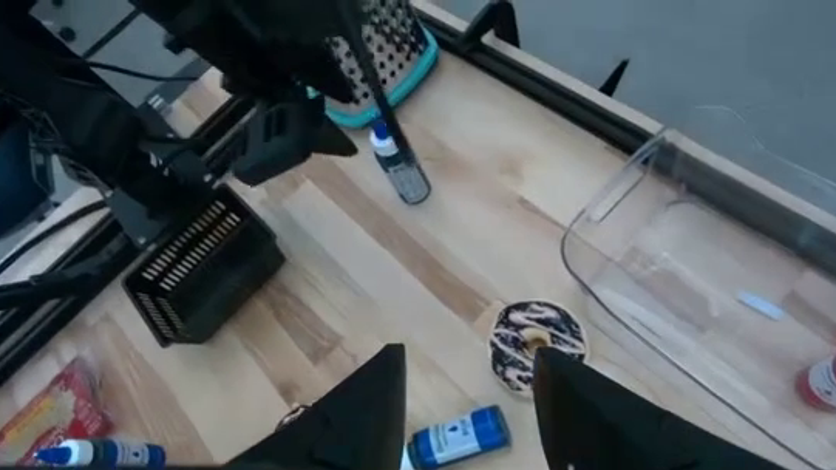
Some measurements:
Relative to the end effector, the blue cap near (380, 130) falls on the left.
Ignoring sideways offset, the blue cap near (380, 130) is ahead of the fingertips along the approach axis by 37 cm.
